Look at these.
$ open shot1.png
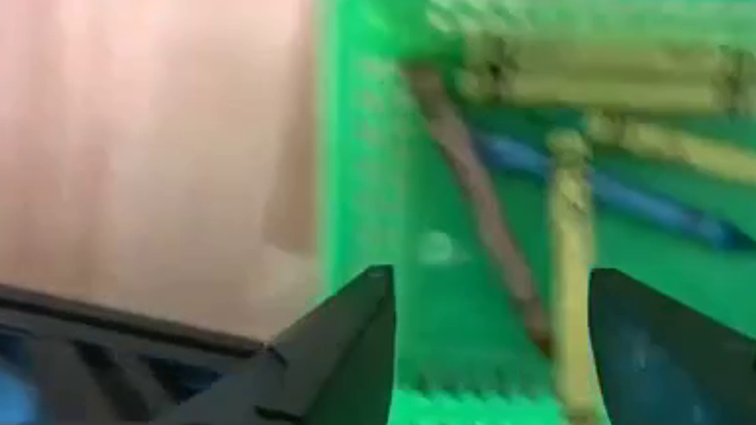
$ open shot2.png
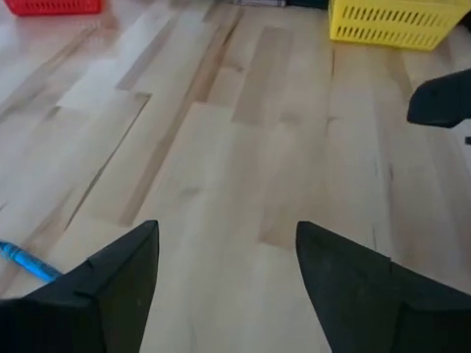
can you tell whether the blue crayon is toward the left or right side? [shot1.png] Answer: right
